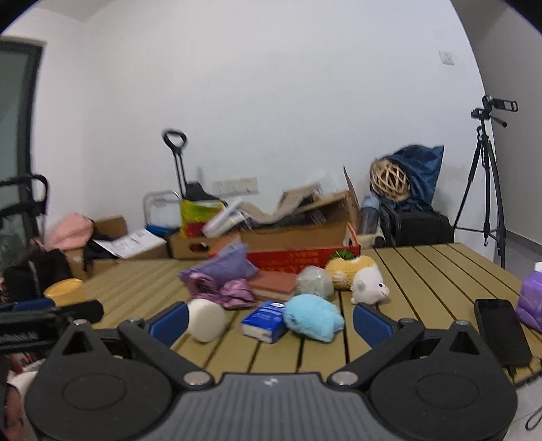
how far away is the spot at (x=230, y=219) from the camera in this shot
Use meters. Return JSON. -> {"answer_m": 0.74}
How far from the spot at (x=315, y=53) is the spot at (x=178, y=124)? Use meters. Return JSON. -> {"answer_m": 0.87}
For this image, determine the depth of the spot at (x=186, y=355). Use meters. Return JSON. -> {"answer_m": 0.31}
